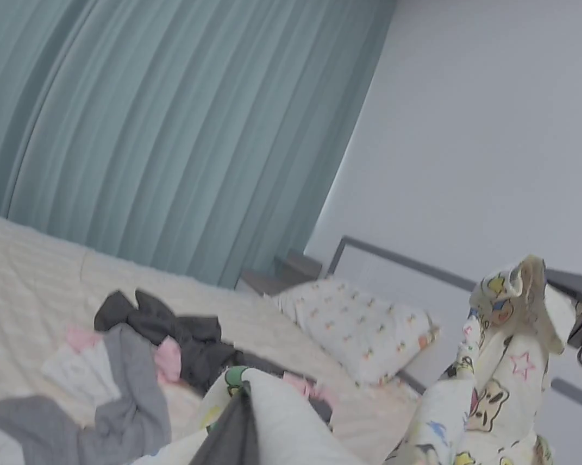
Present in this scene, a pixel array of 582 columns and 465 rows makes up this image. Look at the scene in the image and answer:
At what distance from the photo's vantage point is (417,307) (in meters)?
1.075

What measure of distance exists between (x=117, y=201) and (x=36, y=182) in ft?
1.310

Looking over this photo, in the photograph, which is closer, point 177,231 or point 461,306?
point 461,306

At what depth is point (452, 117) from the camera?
1244 mm

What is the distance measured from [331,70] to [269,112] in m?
0.555

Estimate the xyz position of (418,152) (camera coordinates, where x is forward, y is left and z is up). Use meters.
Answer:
(1.358, -0.656, 0.408)

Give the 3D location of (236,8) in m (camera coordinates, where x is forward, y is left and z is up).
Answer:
(1.257, 0.267, 1.214)

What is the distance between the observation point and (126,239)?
1246mm

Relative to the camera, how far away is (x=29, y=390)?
0.277 meters

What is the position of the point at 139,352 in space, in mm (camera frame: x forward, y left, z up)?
(406, 251, -202)

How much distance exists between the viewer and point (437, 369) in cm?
91.1

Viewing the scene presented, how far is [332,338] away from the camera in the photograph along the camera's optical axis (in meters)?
0.989

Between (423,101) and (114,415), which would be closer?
(114,415)

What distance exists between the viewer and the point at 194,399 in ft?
1.540

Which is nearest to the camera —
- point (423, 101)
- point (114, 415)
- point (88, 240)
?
point (114, 415)

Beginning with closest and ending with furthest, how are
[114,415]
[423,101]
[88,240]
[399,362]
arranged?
[114,415]
[399,362]
[88,240]
[423,101]

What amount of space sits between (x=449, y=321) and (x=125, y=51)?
5.876 feet

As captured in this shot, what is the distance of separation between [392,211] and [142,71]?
1394 mm

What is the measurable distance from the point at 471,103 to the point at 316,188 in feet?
3.324

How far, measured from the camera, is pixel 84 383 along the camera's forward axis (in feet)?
1.093

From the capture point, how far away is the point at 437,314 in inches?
39.20

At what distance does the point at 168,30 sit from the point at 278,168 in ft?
3.144

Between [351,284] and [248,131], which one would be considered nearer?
[351,284]
